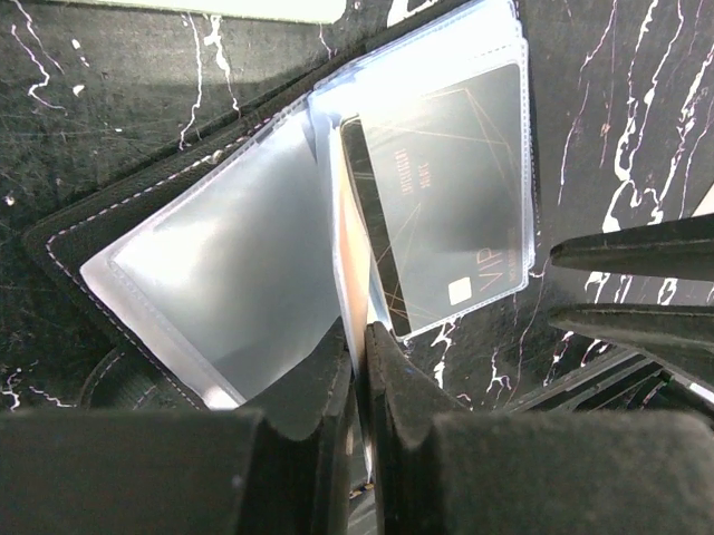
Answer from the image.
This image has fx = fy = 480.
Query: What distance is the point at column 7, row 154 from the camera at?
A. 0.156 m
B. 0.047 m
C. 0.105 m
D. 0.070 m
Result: C. 0.105 m
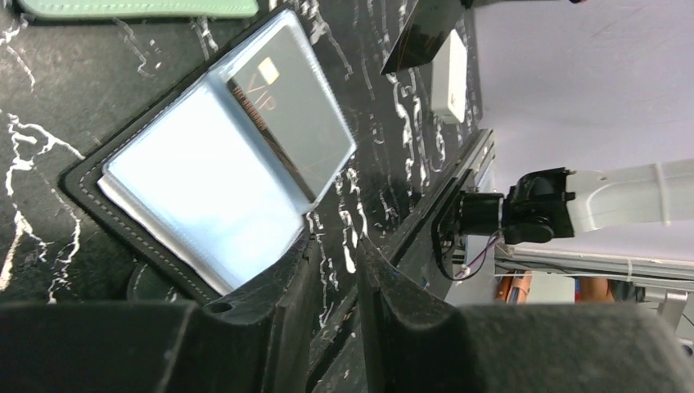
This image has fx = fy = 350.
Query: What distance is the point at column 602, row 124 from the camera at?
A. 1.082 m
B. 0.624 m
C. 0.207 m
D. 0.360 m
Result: B. 0.624 m
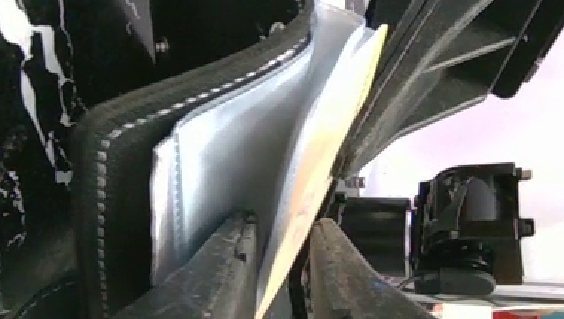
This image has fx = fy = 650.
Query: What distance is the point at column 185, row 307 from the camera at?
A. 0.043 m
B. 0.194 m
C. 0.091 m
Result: C. 0.091 m
